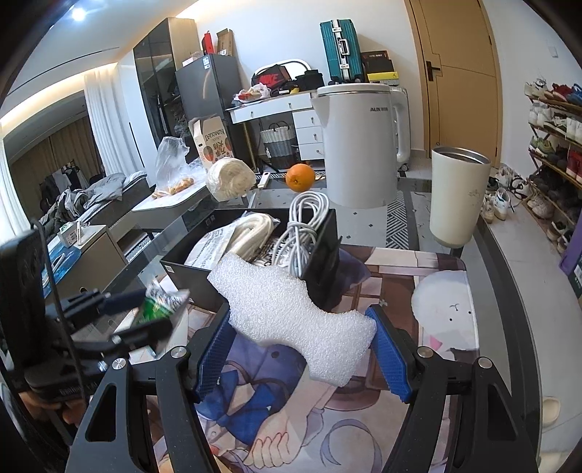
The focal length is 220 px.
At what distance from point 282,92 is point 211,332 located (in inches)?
84.29

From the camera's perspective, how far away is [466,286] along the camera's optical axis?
0.686 feet

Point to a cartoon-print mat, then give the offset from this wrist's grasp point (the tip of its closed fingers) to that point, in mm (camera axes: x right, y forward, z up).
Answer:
(276, 429), offset (-21, 7, -105)

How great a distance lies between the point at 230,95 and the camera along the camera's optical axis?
183.2 centimetres

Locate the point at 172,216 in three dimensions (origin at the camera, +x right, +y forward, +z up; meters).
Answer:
(-0.629, 0.952, 0.175)

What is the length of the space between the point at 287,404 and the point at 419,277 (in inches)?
7.76

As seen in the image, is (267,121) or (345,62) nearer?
(345,62)

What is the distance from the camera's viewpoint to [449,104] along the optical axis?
1476mm

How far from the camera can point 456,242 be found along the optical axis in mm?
257

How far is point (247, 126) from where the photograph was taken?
6.926 feet

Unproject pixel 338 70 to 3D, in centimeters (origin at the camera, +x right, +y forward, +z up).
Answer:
(29.9, 134.9, 148.1)

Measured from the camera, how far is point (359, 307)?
223mm

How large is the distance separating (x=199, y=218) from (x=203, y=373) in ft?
1.59

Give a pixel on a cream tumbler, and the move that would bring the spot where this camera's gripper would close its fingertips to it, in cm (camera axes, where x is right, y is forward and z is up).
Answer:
(457,197), offset (18.9, 8.9, 10.4)

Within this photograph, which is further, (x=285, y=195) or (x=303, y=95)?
(x=303, y=95)

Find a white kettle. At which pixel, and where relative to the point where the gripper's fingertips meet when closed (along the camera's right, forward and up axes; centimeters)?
(360, 146), offset (9.5, 19.8, 21.0)

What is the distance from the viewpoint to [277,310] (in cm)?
10.5

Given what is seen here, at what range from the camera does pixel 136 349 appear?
4.61 inches

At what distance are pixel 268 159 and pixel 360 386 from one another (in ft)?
8.07

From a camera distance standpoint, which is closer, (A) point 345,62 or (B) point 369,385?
(B) point 369,385
